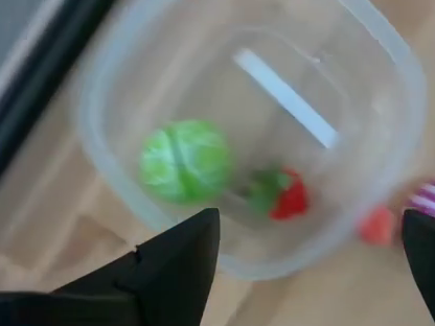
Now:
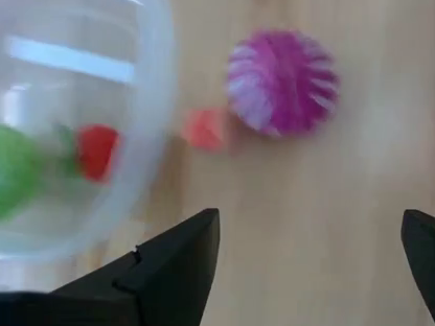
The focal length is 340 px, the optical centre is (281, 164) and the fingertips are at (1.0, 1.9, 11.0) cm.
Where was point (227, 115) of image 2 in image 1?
[399, 222]
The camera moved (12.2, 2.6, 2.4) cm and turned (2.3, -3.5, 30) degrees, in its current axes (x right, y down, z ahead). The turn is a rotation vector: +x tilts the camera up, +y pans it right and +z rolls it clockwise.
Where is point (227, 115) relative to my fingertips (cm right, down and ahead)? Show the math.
In image 1: (399, 222)
Lens distortion: small
Corrected for the turn = (399, 222) rotated by (-2.3, 3.5, -30) degrees = (440, 163)
Disparity in x = 440 - 227 = 213 px
Pixels from centre = 440 - 281 = 159 px
Depth = (focal length · move right - pixels from centre · move ahead) / disparity = (340 · 12.2 - 159 · 2.4) / 213 = (4148 - 381.6) / 213 = 3766.4 / 213 = 17.7 cm
Right of the camera = (x - centre x) · depth / focal length = (227 - 281) · 17.7 / 340 = -2.8 cm
Down from the camera = (y - centre y) · depth / focal length = (115 - 164) · 17.7 / 340 = -2.6 cm
From the fingertips = (right, down, depth) - fingertips = (-2.8, -2.6, 17.7) - (1.0, 1.9, 11.0) = (-3.8, -4.5, 6.7) cm
Between the fingers? no
